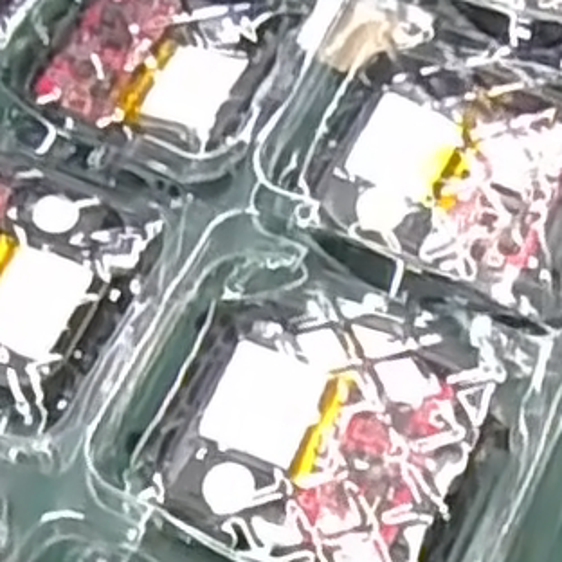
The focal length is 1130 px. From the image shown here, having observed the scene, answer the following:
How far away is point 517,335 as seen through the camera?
0.536 feet

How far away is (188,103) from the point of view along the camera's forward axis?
19.4cm

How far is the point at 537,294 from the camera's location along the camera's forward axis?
0.164 meters

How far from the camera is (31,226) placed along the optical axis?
7.13 inches

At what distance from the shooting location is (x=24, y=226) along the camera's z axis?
7.13 inches

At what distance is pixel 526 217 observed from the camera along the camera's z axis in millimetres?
171

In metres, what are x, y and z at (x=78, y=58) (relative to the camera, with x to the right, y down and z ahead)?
(-0.036, -0.039, 0.199)

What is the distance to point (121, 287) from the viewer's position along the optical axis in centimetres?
16.6

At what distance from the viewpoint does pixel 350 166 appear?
184 millimetres

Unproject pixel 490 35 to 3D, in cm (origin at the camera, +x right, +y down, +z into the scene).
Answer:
(3.3, -3.9, 18.5)

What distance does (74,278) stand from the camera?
17.7 cm

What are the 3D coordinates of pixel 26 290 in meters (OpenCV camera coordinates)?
(-0.040, 0.002, 0.177)
